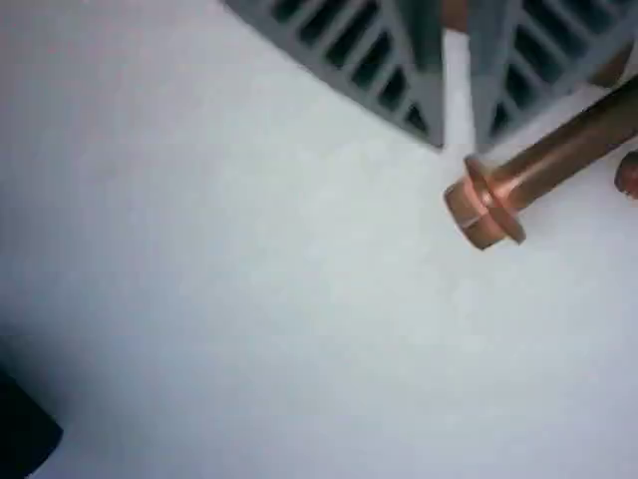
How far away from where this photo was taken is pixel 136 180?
0.241 meters

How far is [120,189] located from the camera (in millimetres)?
240

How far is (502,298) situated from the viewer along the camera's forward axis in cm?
20.7

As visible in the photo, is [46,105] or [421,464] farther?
[46,105]

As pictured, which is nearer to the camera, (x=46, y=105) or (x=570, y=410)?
(x=570, y=410)

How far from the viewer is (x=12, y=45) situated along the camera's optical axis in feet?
0.921

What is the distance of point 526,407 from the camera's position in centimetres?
18.9

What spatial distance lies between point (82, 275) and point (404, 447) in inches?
6.69

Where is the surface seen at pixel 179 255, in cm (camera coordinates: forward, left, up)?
(22.5, 6.9, -0.8)

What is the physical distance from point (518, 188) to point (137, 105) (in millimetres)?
209

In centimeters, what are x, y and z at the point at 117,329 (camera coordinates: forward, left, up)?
(21.2, 9.4, -4.2)

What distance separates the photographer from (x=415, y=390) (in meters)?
0.194

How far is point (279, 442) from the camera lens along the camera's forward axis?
18.9cm

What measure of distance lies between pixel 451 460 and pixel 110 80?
268 millimetres

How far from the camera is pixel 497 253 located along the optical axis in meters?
0.215

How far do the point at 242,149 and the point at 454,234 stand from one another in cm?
11.9

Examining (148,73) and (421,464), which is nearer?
(421,464)
